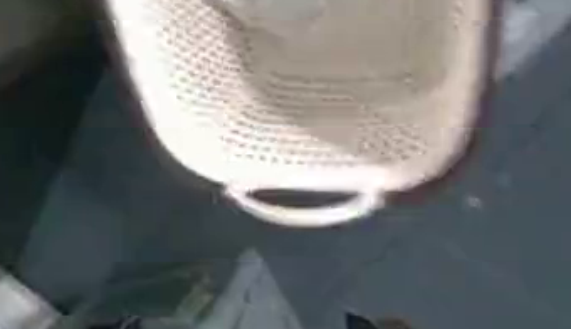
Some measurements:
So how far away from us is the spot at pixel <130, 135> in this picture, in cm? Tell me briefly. About 64.2 centimeters.
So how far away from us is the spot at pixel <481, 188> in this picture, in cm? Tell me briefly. About 56.7 centimeters.
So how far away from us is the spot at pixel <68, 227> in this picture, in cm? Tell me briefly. About 75.2 centimeters.
